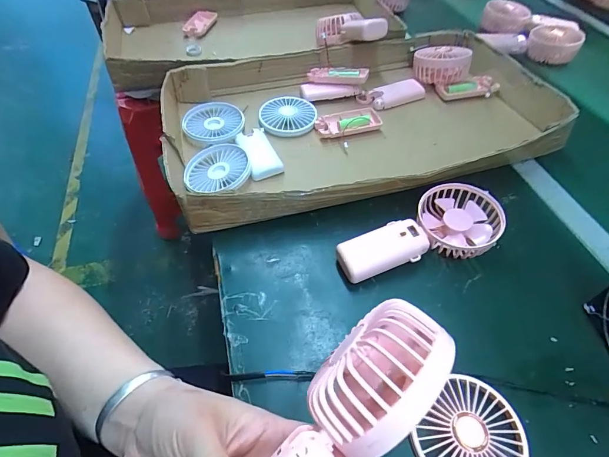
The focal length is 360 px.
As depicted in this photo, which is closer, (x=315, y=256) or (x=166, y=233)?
(x=315, y=256)

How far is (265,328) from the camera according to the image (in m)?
0.34

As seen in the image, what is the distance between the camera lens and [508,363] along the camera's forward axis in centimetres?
32.6

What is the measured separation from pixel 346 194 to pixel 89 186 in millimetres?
1401

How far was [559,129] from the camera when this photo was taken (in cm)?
44.3

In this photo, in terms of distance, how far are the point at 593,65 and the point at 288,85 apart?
0.58 metres

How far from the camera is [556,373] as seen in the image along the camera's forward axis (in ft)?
1.05

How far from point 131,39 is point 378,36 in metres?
0.47

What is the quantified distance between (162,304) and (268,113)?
846 mm

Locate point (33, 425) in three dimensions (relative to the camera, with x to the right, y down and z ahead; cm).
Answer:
(-14.7, 10.7, 19.3)

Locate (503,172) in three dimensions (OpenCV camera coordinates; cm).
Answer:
(26.7, -7.4, 47.7)

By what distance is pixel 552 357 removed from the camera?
0.33 meters

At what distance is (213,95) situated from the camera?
0.57 metres

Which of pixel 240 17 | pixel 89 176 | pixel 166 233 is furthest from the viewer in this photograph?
pixel 89 176

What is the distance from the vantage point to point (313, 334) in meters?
0.34

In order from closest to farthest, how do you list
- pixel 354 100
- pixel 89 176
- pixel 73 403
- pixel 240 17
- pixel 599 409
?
pixel 73 403 < pixel 599 409 < pixel 354 100 < pixel 240 17 < pixel 89 176

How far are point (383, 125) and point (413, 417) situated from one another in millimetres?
442

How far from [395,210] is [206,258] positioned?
3.029ft

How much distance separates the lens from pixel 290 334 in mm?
343

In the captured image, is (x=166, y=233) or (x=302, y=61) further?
(x=166, y=233)

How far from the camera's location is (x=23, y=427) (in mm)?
188

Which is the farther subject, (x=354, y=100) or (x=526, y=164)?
(x=354, y=100)

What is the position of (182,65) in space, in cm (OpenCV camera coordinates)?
(-18.0, -24.0, 52.4)
